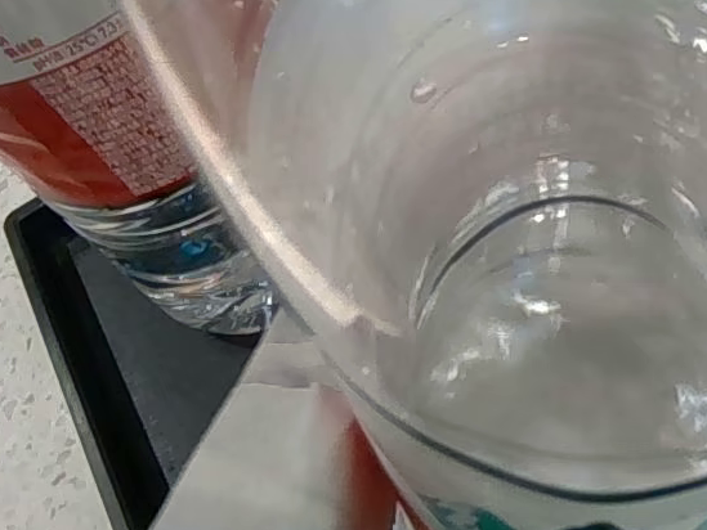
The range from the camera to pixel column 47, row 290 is 28.2 cm.
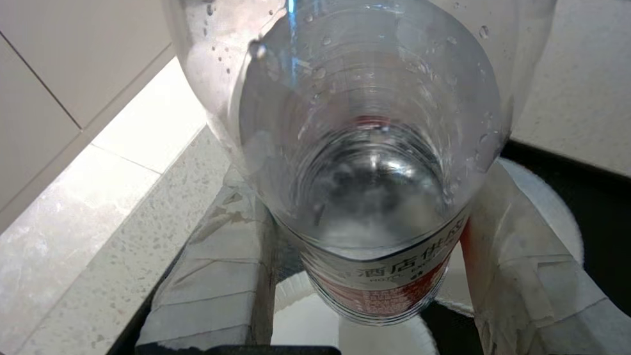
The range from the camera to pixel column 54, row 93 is 126.1 cm.
